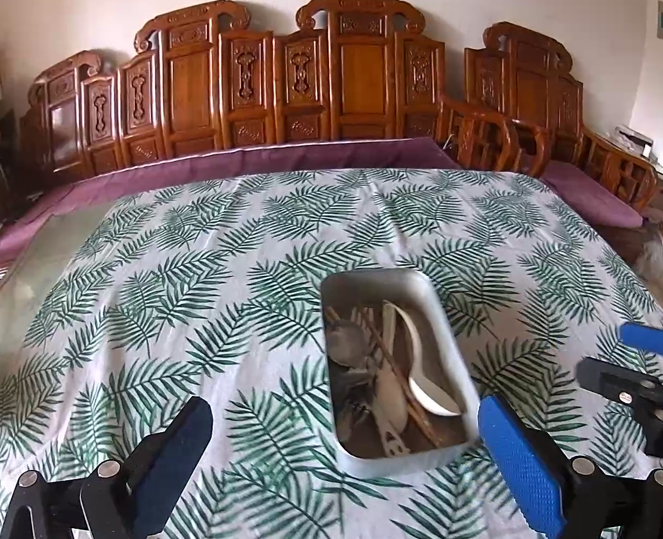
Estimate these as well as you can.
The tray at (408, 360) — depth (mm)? 310mm
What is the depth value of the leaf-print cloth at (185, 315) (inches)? 15in
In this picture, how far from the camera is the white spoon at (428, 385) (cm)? 28cm
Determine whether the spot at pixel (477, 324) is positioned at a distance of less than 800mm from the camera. Yep
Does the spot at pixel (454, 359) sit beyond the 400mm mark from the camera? Nope
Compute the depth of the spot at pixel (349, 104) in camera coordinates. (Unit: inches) 49in
